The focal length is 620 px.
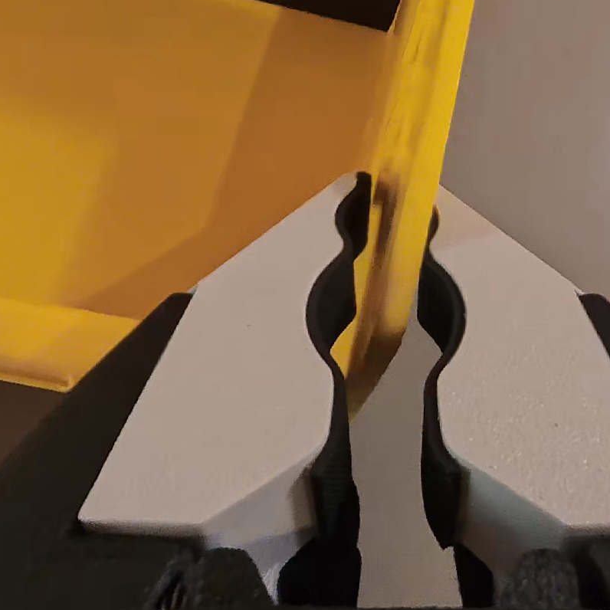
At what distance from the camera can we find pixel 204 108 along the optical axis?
0.702 feet

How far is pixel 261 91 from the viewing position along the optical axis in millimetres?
215

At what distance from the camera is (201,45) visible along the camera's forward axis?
21.8 cm

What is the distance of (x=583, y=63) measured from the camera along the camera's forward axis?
22.8cm

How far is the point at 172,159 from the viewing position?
0.693 feet

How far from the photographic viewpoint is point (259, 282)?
0.10 metres

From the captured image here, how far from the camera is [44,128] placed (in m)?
0.21

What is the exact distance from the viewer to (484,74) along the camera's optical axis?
0.23m

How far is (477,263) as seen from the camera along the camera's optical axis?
0.325 ft

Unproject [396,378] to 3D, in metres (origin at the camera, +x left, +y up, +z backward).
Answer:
(-0.032, -0.022, -0.204)
